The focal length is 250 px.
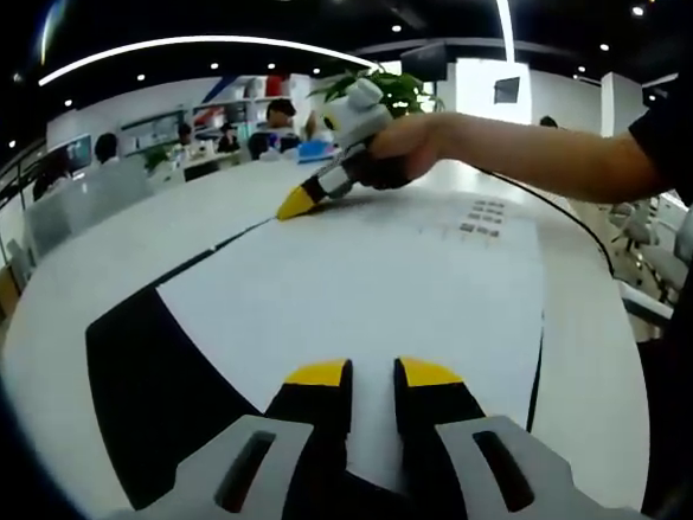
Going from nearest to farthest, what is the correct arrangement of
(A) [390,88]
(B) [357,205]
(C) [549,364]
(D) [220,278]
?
(C) [549,364], (D) [220,278], (B) [357,205], (A) [390,88]

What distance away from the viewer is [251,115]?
4.182m

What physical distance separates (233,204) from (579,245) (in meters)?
0.543

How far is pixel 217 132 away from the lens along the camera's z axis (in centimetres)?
400.1

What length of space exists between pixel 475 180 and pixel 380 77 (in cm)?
41.4

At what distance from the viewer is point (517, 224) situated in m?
0.237

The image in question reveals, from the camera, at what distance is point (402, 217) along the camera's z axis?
269mm

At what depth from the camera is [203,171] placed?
2.802 m

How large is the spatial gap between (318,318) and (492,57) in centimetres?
593.6

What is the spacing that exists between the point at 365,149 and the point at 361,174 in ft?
0.102

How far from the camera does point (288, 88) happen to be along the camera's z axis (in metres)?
5.001

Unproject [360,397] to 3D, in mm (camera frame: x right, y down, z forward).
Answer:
(6, 65, 106)

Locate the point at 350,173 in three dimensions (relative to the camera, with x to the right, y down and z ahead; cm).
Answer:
(0.3, -10.0, 27.9)

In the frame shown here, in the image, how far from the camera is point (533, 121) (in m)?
3.344

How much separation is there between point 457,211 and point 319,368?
252 millimetres

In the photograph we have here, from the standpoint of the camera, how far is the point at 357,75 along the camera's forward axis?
1.926 ft

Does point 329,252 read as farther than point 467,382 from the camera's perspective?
Yes

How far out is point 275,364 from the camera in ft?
0.414

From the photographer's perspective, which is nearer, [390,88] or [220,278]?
[220,278]

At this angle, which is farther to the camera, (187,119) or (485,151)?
(187,119)

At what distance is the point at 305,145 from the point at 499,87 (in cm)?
282.8

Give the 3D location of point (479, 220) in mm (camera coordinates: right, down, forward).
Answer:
(146, -43, 247)

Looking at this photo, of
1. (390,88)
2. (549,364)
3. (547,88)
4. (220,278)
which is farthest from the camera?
(547,88)
